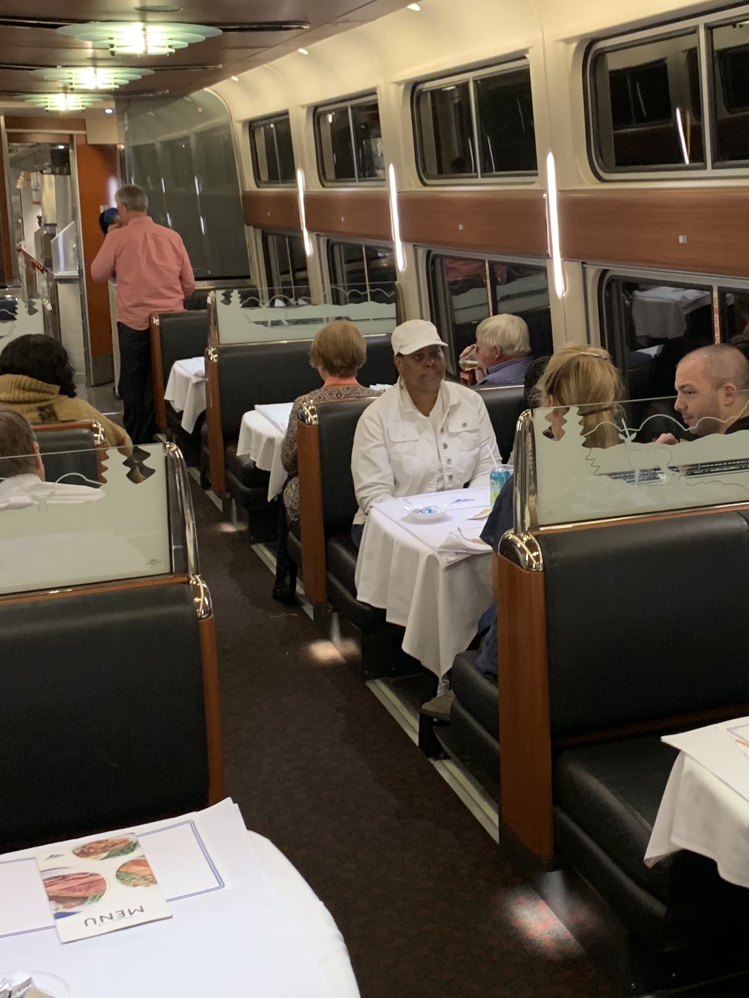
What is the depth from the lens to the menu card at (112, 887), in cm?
199.8
